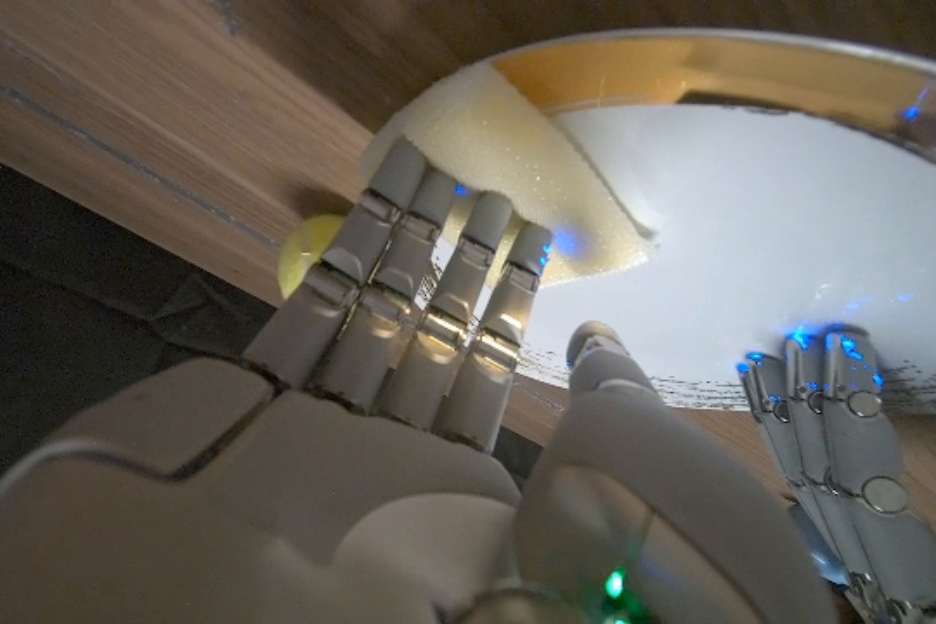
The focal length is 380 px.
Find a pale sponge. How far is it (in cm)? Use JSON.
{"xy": [529, 165], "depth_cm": 11.4}
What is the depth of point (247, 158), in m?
0.173
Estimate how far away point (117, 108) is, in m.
0.174
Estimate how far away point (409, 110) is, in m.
0.115
